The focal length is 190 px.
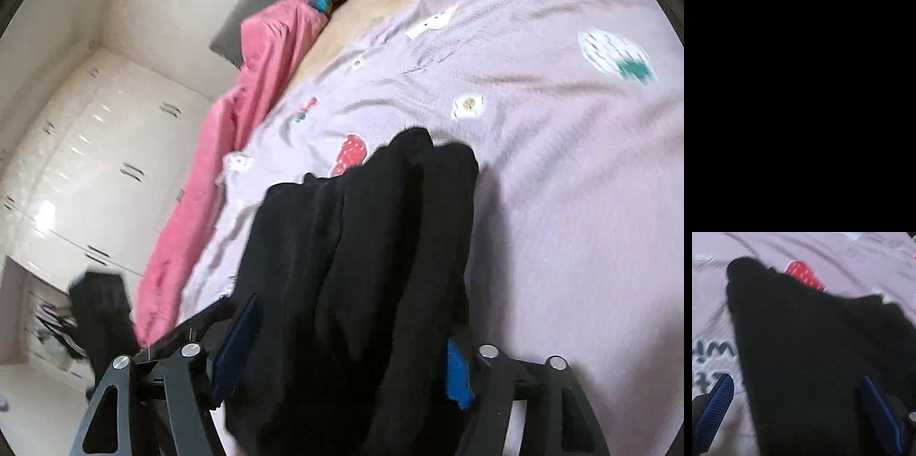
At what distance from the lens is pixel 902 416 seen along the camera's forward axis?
79 millimetres

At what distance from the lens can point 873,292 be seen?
0.975ft

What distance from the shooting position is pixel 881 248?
41.8 cm

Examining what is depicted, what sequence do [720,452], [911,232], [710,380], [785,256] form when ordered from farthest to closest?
[911,232] > [785,256] > [710,380] > [720,452]

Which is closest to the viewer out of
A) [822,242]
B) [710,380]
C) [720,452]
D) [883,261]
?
[720,452]

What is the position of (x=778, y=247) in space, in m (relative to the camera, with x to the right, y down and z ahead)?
(-0.038, -0.149, 0.273)

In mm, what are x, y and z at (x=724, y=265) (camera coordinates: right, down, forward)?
(-102, -99, 218)

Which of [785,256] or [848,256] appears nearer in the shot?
[785,256]

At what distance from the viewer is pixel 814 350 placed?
0.17m

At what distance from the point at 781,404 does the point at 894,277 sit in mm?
355

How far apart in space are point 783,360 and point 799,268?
16.7 centimetres

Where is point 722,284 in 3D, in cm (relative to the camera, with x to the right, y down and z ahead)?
(-9.4, -6.8, 20.3)

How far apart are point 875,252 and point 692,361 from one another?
423mm

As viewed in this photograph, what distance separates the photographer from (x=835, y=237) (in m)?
0.36

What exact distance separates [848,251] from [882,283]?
0.09 meters

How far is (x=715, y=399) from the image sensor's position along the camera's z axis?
0.296 feet

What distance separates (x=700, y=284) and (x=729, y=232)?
0.13 meters

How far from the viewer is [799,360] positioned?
0.16 meters

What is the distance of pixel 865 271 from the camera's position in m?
0.33

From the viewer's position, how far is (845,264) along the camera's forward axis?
0.31 m

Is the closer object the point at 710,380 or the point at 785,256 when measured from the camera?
the point at 710,380

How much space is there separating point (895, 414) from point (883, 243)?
0.50m

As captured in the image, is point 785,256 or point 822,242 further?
point 822,242
